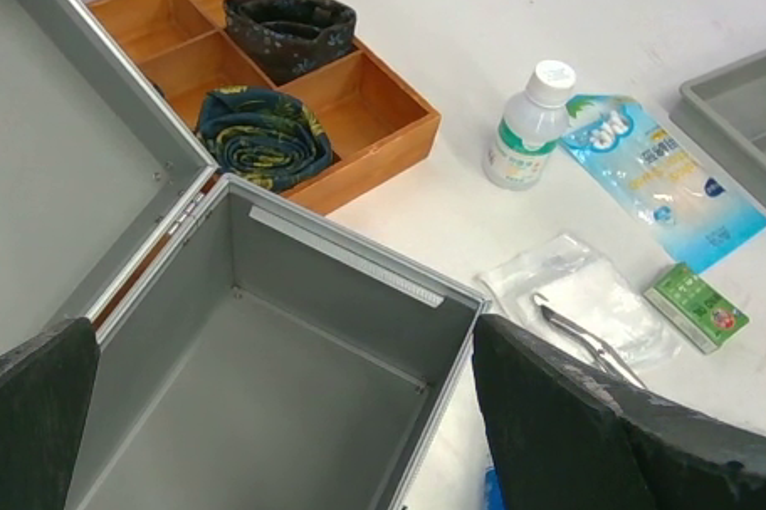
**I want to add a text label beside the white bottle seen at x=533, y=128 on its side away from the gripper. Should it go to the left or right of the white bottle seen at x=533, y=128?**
right

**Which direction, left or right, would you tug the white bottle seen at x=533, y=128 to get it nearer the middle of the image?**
left

